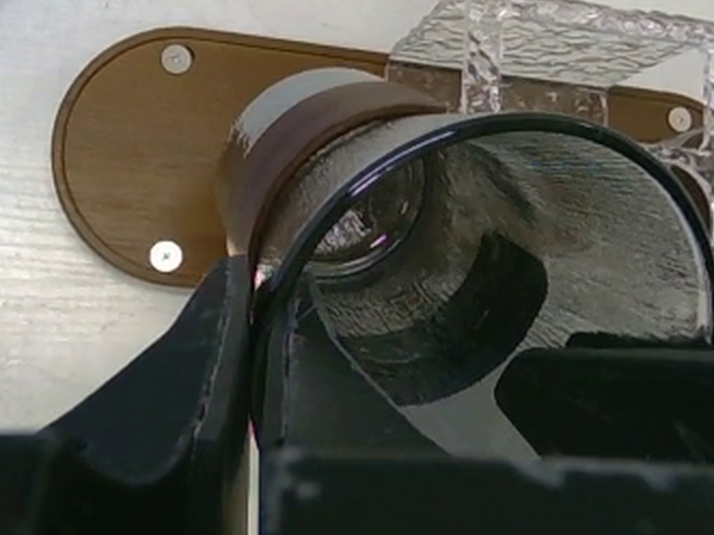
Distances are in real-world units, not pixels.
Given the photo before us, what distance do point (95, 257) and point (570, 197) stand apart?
219 millimetres

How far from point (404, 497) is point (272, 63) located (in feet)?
1.024

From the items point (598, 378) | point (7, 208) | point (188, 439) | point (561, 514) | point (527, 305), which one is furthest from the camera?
point (7, 208)

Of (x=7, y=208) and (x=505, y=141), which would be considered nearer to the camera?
(x=505, y=141)

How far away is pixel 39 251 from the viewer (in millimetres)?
324

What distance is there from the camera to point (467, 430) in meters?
0.181

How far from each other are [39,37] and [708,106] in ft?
0.831

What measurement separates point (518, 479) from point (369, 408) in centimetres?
5.3

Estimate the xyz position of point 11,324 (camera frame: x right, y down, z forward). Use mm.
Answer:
(-133, 22, 320)

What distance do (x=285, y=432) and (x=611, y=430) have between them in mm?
93

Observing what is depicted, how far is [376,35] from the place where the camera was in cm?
37.2

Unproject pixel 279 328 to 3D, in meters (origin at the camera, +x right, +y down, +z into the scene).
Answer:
(-0.010, 0.008, 0.111)

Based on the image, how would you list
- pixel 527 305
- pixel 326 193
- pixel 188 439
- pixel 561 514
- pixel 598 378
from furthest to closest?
pixel 527 305
pixel 598 378
pixel 326 193
pixel 188 439
pixel 561 514

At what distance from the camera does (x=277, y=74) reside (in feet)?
1.084

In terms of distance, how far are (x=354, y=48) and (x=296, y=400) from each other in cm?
27.1

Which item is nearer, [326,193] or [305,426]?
[305,426]

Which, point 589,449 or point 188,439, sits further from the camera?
point 589,449

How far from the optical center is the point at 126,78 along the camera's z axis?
312mm

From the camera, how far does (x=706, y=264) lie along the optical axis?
0.488 ft

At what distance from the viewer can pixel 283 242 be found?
0.439 ft

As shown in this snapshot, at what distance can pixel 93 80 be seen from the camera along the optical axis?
1.011 feet

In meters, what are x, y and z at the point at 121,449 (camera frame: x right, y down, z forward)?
(-0.020, 0.015, 0.072)

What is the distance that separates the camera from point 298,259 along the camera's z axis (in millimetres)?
125
